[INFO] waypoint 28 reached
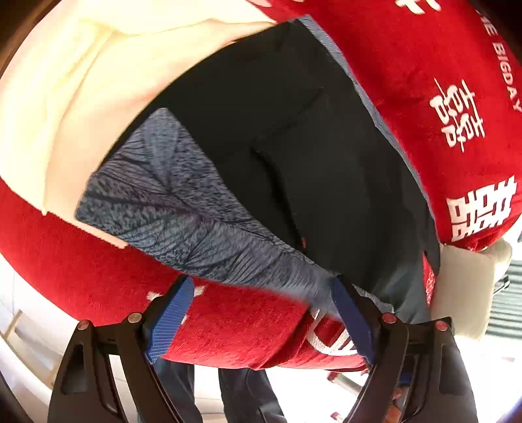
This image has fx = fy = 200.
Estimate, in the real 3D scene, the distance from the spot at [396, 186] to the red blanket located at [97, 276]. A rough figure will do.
37 cm

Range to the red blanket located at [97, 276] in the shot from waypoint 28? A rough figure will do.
9 cm

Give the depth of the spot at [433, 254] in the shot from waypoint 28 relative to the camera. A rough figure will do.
41 cm

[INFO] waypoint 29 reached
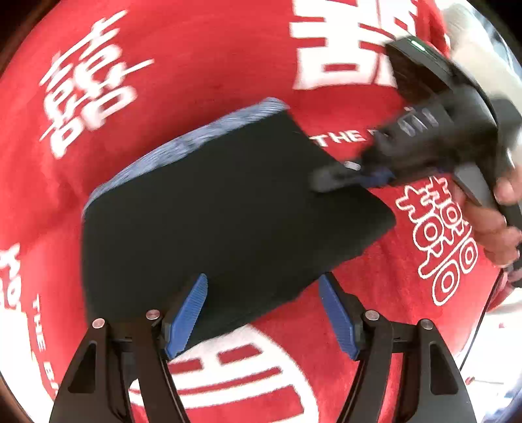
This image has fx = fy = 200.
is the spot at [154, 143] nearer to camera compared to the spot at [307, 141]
Nope

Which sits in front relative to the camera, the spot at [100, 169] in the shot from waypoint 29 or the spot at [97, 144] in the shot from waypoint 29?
The spot at [97, 144] in the shot from waypoint 29

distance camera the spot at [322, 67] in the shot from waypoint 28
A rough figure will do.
17 cm

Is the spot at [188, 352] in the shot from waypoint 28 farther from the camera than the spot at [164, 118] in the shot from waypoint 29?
Nope

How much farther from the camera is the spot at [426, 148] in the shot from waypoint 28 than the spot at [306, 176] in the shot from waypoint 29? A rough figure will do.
16 cm

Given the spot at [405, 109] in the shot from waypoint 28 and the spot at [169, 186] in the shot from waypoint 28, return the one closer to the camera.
The spot at [169, 186] in the shot from waypoint 28

